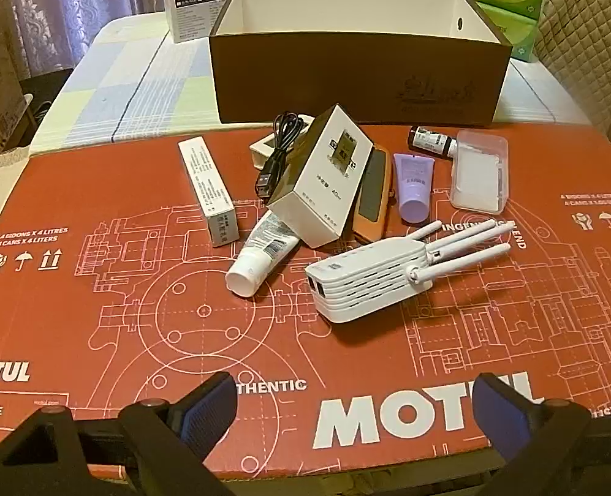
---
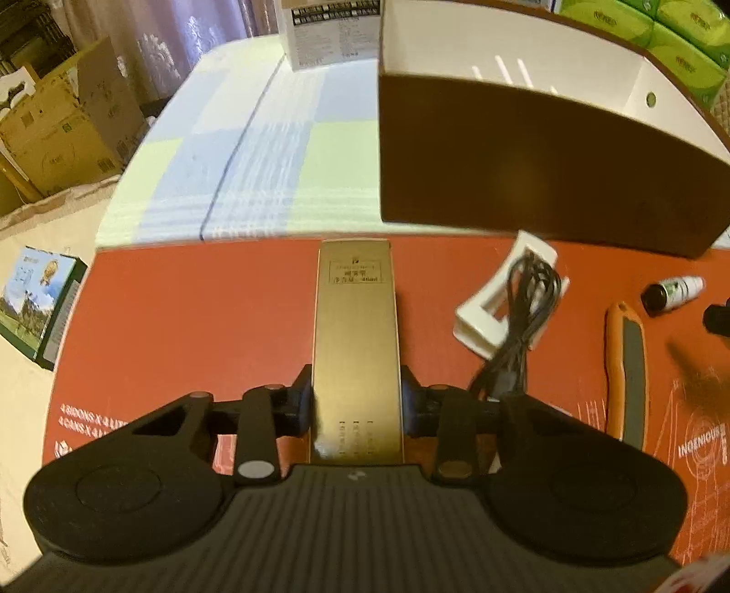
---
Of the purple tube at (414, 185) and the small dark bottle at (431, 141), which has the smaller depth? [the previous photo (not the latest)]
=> Comparing the purple tube at (414, 185) and the small dark bottle at (431, 141), the smaller distance from the camera belongs to the purple tube.
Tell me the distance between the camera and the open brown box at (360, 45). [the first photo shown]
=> The depth at the open brown box at (360, 45) is 0.463 m.
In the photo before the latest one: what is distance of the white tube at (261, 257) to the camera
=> The range from the camera to the white tube at (261, 257) is 0.375 m.
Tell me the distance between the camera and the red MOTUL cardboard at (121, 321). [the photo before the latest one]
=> The red MOTUL cardboard at (121, 321) has a depth from the camera of 0.363 m.
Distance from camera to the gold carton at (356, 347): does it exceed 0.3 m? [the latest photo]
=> No.
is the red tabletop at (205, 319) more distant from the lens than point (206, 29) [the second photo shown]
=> No.
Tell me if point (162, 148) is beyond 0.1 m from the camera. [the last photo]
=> Yes.
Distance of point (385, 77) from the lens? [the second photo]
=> The range from the camera to point (385, 77) is 0.141 m.
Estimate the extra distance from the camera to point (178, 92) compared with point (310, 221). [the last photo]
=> The front-to-back separation from point (310, 221) back to point (178, 92) is 0.126 m.
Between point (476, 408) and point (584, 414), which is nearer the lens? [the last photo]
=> Of point (476, 408) and point (584, 414), the one nearer the lens is point (476, 408).
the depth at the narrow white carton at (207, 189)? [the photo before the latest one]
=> From where the picture was taken, the narrow white carton at (207, 189) is about 0.412 m away.
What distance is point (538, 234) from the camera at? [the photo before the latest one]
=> The camera is separated from point (538, 234) by 0.418 m.
